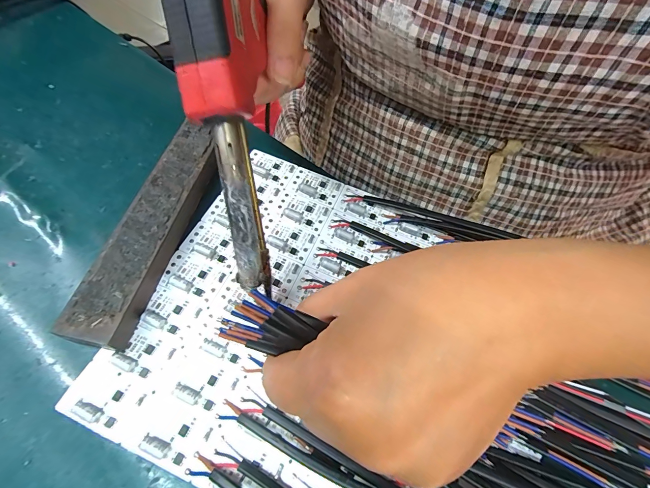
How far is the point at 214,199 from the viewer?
0.767 feet

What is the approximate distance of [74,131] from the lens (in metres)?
0.26

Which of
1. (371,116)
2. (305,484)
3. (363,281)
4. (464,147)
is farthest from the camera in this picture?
(371,116)

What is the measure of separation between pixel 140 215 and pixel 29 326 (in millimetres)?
85

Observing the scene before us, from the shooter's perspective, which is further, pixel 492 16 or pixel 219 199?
pixel 219 199

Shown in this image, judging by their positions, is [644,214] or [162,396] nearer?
[162,396]

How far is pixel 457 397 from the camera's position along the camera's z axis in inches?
4.16

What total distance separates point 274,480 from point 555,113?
0.749 ft

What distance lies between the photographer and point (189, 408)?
16.8 cm

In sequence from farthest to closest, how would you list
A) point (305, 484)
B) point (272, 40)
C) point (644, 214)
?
point (644, 214) → point (272, 40) → point (305, 484)

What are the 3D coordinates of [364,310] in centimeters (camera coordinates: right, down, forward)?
(1.5, 2.4, 11.8)

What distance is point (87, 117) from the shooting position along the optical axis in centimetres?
26.8

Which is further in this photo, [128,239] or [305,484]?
[128,239]

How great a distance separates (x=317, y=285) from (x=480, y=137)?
145 mm

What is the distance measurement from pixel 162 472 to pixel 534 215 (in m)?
0.28

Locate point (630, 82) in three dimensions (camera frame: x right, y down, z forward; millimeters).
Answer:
(127, -67, 134)

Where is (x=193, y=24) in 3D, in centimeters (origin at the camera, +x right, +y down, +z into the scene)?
(-5.5, -9.1, 13.4)

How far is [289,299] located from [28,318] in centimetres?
14.9

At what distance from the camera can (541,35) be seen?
0.426ft

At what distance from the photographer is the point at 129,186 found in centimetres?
23.7

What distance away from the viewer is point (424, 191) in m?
0.25

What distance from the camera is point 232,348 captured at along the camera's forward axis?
0.18 m

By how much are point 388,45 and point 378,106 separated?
6.1cm
